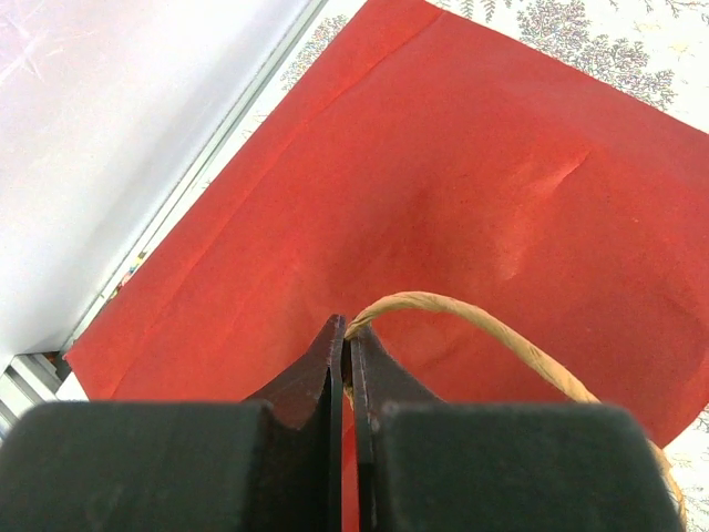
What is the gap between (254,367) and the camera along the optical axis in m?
0.26

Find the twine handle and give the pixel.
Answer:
(476,321)

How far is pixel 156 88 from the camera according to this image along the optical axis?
1.238 feet

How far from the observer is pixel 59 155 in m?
0.34

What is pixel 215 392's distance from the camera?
264mm

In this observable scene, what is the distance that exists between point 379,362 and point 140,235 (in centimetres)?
43.5

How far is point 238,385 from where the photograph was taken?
10.18 inches

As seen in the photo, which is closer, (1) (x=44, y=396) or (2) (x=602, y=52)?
(2) (x=602, y=52)

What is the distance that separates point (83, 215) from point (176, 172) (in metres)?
0.10

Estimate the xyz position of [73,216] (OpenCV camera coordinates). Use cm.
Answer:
(-24.6, -4.7, 38.8)

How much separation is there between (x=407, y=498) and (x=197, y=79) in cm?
44.6

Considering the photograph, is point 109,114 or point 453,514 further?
point 109,114

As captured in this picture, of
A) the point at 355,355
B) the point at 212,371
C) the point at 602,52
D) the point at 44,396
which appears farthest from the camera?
the point at 44,396

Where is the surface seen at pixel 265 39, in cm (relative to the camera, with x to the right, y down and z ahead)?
(-8.7, -23.2, 44.1)

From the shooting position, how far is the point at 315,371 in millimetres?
98

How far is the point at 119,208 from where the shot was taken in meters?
0.43

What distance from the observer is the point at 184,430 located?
0.117 feet

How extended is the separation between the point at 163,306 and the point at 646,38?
420mm
